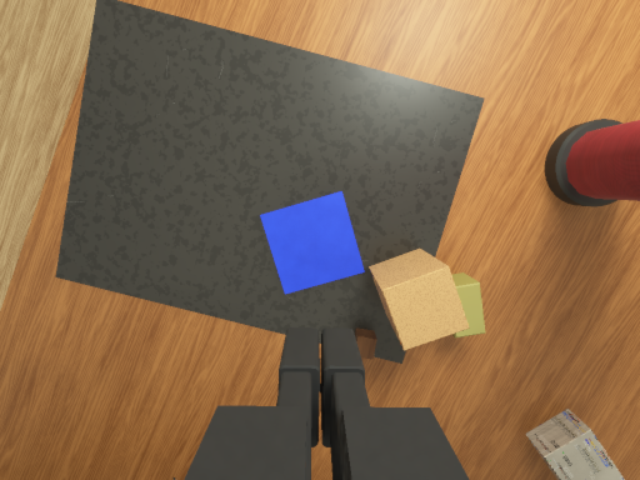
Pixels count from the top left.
Depth of the tile at (313, 243) from the viewer? No need to be exact.
Around 39 cm
How far is point (320, 221) from me, looking through this camera? No need to be exact.
Around 39 cm
Tell me the distance from the viewpoint to the block at (366, 343). No need to be exact.
Around 39 cm
Which is nearer to us in this shot, the box at (419, 298) or point (553, 174)?
The box at (419, 298)
